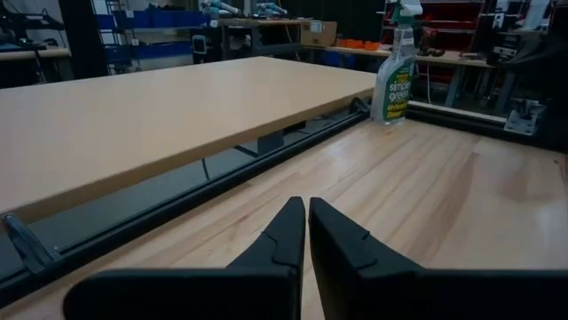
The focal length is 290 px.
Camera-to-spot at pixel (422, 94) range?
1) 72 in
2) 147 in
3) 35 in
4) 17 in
2

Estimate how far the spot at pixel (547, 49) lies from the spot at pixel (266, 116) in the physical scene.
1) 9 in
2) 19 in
2

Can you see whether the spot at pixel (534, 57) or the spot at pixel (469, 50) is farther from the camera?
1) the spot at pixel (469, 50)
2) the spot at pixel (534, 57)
1

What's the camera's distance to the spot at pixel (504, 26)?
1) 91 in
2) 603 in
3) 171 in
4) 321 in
1

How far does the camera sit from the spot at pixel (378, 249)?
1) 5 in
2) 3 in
2

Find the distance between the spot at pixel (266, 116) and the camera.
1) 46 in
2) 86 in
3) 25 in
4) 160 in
3

